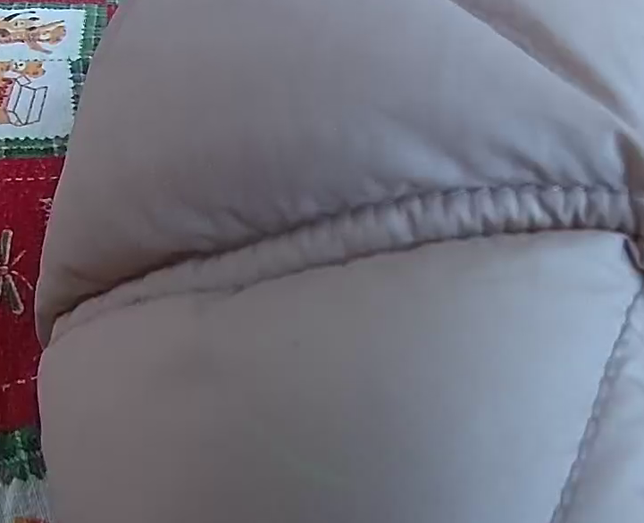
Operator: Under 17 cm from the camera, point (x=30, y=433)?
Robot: no
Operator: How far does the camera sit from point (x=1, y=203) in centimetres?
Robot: 35.7 cm
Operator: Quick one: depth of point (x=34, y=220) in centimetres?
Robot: 35.8 cm
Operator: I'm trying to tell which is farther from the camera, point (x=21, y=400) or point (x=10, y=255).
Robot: point (x=10, y=255)
